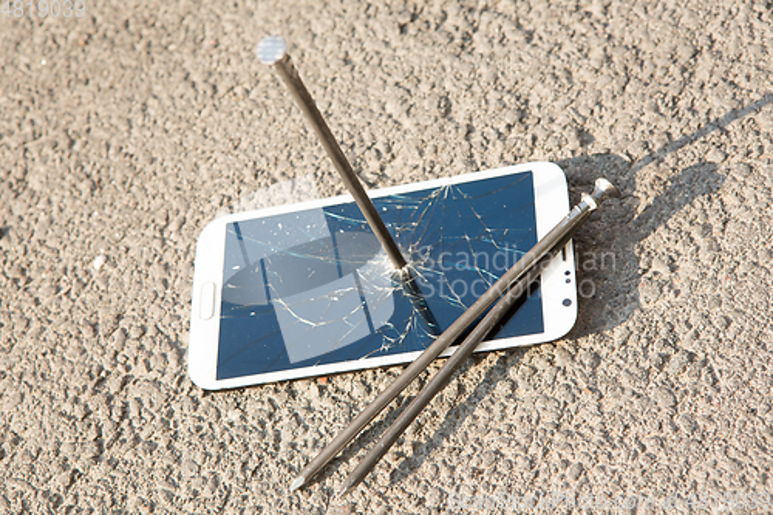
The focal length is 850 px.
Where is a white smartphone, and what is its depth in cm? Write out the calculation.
Position in the image: (353, 283)
Opposite edges: (192, 320), (569, 243)
Size in pixels = √((569 - 192)² + (320 - 243)²) = 385 px
Actual size ≈ 15.5 cm
Distance = focal length × actual size / size in pixels = 850 × 15.5 / 385 = 34.2 cm
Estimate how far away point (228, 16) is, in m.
0.426
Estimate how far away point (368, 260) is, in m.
0.348
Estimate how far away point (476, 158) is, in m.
0.365
